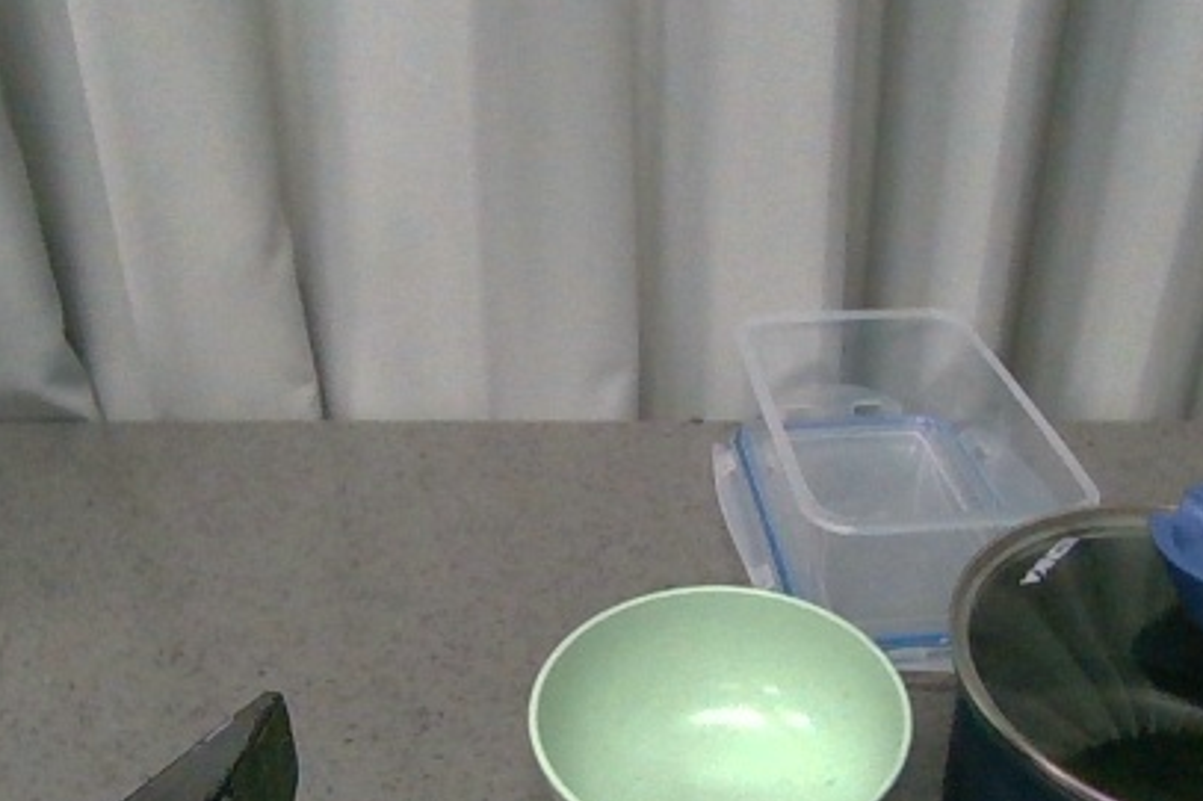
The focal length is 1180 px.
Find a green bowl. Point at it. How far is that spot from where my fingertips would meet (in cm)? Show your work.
Where the fingertips would meet: at (750, 722), depth ≈ 10.0 cm
Green bowl: at (722, 743), depth ≈ 46.5 cm
Forward = object depth − fingertip depth = 46.5 − 10.0 = 36.5 cm
Right of the fingertips ≈ 1.8 cm
Down from the fingertips ≈ 9.0 cm
Straight-line distance = √(forward² + right² + down²) = √(36.5² + 1.8² + 9.0²) = 37.6 cm
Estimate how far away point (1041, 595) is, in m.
0.417
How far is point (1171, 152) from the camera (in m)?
0.641
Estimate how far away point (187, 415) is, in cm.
70.8
